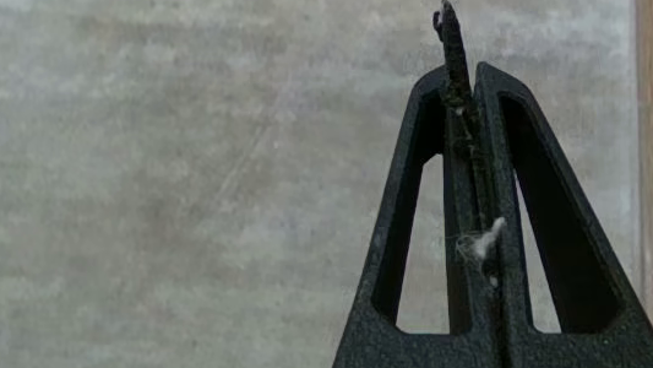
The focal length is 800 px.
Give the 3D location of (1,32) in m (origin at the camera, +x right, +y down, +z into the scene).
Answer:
(-0.424, -0.202, 1.087)

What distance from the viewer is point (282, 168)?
93.1 centimetres

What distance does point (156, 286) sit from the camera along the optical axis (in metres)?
0.865

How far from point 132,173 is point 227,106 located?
13.7 centimetres

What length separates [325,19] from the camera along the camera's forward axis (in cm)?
106.0

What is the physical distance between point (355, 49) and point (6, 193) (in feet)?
1.462

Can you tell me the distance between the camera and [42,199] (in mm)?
940

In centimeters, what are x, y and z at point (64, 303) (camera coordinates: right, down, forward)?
(-26.7, 12.2, 86.7)

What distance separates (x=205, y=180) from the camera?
0.932 metres

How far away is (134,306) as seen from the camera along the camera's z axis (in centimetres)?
85.5

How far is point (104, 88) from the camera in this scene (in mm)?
1020

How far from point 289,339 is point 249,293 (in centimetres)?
6.7

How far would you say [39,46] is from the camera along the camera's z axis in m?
1.068

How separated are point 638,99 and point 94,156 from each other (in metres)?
0.658

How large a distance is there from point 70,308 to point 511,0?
0.663 meters

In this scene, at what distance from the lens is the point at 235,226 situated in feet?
2.935

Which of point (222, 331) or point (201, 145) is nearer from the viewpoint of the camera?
point (222, 331)

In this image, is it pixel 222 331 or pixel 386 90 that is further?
pixel 386 90

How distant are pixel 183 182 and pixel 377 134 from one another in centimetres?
23.0

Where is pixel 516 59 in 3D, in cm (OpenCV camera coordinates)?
(23.2, -15.1, 94.6)
